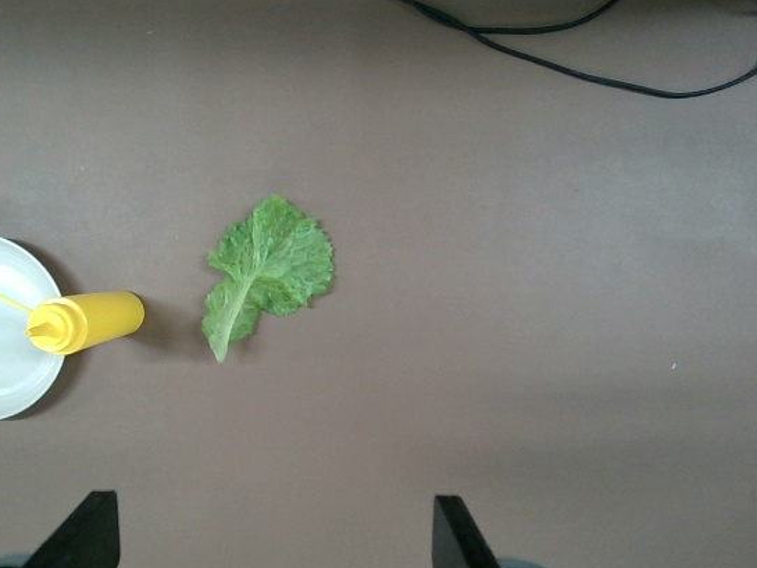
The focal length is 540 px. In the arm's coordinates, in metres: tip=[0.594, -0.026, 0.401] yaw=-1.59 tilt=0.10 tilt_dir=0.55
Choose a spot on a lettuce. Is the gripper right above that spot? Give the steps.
Lettuce: at (268, 270)
Spot straight below the gripper: (322, 355)
Offset right in the picture ≈ -0.053 m
Offset up in the picture ≈ 0.089 m
Picture right, in the arm's axes = (cos(yaw), sin(yaw)) = (cos(-1.59), sin(-1.59)) = (-0.019, -1.000)
Picture up, in the arm's axes = (-sin(yaw), cos(yaw)) = (1.000, -0.019)
Move = offset right × picture right + offset up × picture up = -0.053 × (-0.019, -1.000) + 0.089 × (1.000, -0.019) = (0.090, 0.051) m
Goal = tip + move = (0.594, -0.026) + (0.090, 0.051) = (0.684, 0.025) m
Distance to move = √(0.090² + 0.051²) = 0.103 m
Lined up (within 0.02 m)? 0.103 ≥ 0.02, so no
